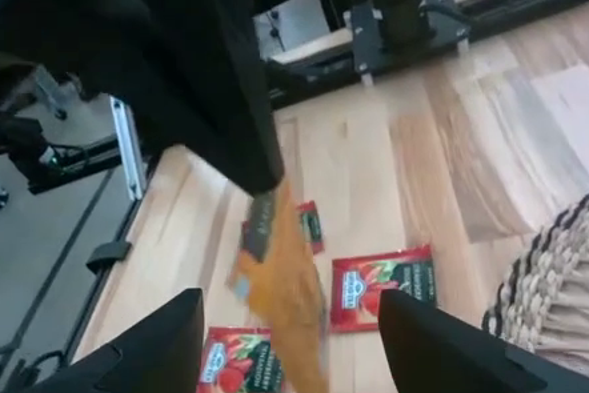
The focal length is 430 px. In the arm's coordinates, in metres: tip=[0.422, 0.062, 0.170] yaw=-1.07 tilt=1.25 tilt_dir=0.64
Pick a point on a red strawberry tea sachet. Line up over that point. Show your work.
Red strawberry tea sachet: at (239, 387)
Going straight down, the gripper lands at: (292, 302)
Error right in the picture ≈ -0.097 m
Error up in the picture ≈ 0.091 m (measured in the arm's xy plane; from this camera angle, the point appears below the landing spot)
Picture right, in the arm's axes = (cos(yaw), sin(yaw)) = (cos(-1.07), sin(-1.07)) = (0.480, -0.877)
Picture up, in the arm's axes = (-sin(yaw), cos(yaw)) = (0.877, 0.480)
Move = error right · picture right + error up · picture up = -0.097 · (0.480, -0.877) + 0.091 · (0.877, 0.480) = (0.033, 0.129) m
New position = tip + move = (0.422, 0.062) + (0.033, 0.129) = (0.455, 0.191) m
Length of the move = √(0.033² + 0.129²) = 0.133 m
Lined up to begin with (within 0.02 m)? 0.133 ≥ 0.02, so no
